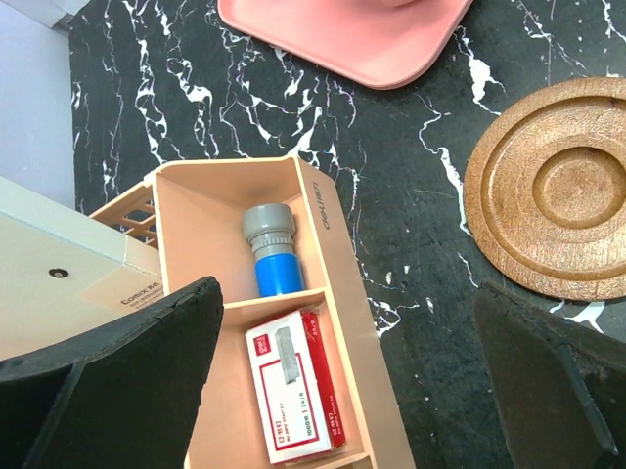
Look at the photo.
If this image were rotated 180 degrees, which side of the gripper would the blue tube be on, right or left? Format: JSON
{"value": "right"}
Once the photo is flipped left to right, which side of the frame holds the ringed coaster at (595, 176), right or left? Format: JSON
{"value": "left"}
